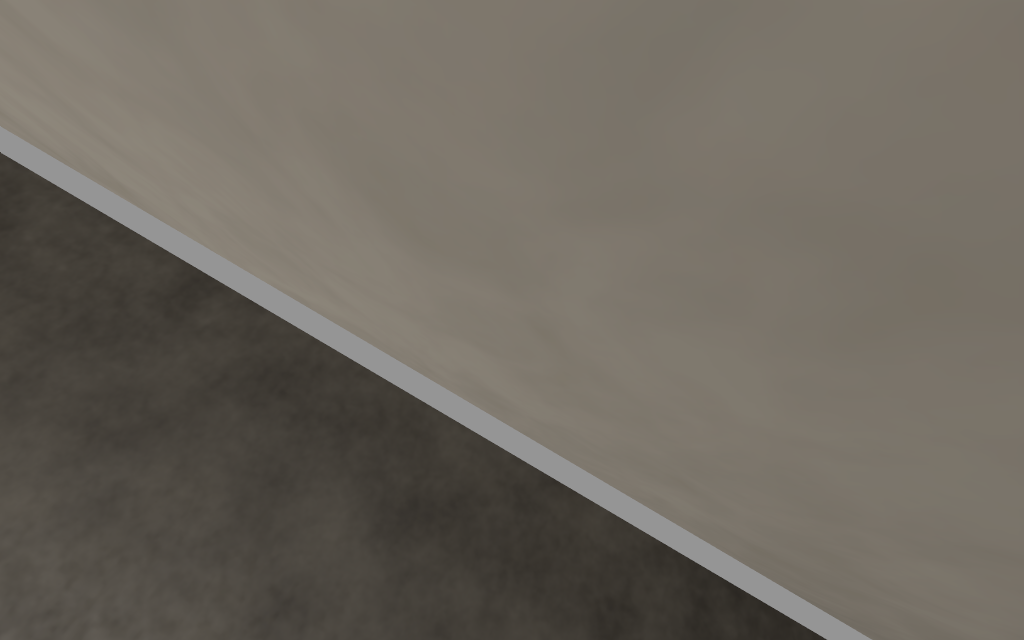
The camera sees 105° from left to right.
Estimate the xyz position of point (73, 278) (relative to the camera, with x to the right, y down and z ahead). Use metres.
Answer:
(-1.848, -0.175, 1.666)

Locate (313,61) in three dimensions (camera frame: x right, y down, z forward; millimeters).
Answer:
(-229, -298, 456)

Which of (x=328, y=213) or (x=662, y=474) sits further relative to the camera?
(x=662, y=474)

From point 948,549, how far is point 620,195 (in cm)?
88.8

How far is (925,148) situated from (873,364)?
26.2cm

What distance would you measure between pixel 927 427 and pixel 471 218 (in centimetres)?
61.5

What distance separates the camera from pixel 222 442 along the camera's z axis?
1570 millimetres

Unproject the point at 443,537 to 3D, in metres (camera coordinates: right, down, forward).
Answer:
(-0.278, 0.884, 1.607)

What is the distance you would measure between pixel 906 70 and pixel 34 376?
2.468 meters

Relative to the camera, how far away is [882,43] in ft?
0.725

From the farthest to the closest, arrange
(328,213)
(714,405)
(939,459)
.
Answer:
(328,213) > (714,405) > (939,459)

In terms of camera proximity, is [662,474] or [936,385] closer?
[936,385]

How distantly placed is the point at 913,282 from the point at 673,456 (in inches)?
30.93

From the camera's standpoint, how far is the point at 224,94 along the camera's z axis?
614 millimetres

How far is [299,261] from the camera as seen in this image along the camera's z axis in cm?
121.7

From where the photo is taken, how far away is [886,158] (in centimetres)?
26.4

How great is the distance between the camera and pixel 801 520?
937 mm

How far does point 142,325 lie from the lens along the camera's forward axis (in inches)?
65.21

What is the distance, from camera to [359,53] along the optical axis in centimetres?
41.2

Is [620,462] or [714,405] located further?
[620,462]

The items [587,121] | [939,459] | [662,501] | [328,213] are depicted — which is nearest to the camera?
[587,121]

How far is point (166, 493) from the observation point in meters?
1.481

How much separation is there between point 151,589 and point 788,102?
212.7 cm
